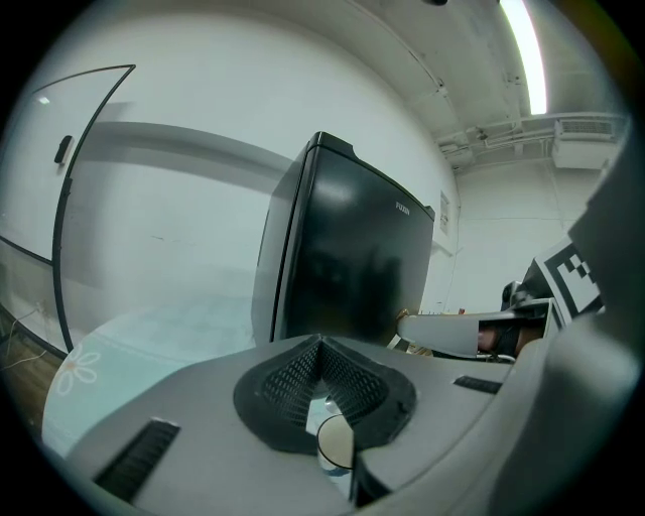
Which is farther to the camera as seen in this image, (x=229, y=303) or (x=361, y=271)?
(x=229, y=303)

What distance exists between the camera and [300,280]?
19.5 centimetres

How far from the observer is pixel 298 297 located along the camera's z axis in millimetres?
196

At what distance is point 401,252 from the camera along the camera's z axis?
294 millimetres

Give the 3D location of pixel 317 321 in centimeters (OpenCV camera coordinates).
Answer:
(-0.7, 9.4, 21.4)

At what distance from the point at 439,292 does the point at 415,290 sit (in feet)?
7.534

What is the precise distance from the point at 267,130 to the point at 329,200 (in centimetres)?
69.8

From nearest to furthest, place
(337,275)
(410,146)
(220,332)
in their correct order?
(337,275)
(220,332)
(410,146)

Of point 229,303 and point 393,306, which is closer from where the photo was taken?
point 393,306

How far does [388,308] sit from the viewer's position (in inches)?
11.48

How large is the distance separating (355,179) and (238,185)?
2.295 feet

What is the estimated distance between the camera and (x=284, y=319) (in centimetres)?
19.3

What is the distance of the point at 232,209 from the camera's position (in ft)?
2.191

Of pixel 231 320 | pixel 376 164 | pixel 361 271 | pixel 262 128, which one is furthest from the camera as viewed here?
pixel 376 164

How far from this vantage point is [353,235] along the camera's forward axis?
0.228m

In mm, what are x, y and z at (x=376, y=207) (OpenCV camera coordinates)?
(92, -88, 245)

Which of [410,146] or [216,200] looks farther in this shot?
[410,146]

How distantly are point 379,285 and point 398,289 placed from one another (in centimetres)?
7.0

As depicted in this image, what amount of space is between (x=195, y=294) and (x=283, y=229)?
2.287ft

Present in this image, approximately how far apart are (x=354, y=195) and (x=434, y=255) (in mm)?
2141

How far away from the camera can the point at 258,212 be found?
73.4cm

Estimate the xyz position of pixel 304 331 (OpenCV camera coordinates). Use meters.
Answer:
(-0.026, 0.104, 0.205)

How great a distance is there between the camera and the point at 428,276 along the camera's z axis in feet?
5.701
